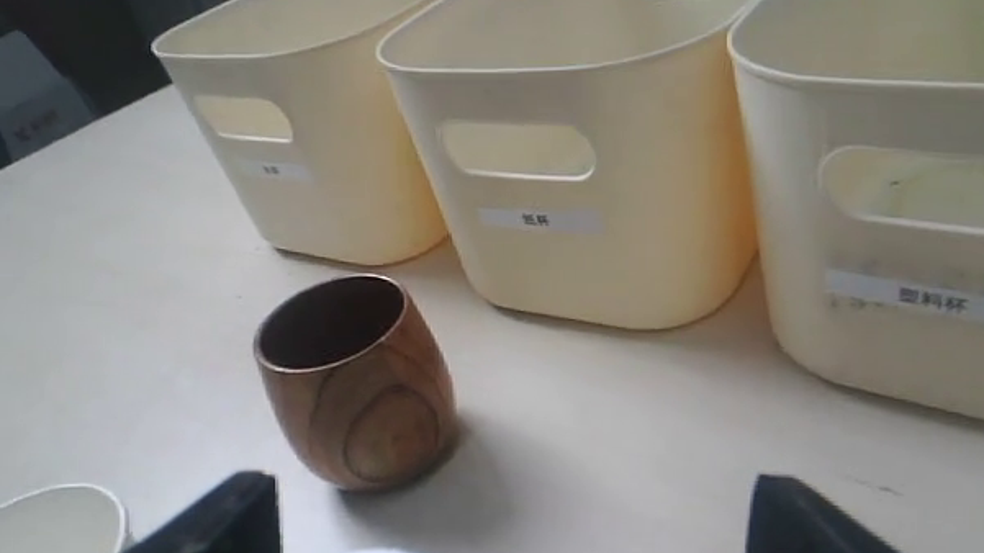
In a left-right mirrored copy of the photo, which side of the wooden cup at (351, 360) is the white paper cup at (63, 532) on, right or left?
right
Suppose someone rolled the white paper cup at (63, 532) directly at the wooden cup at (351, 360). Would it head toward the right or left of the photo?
right
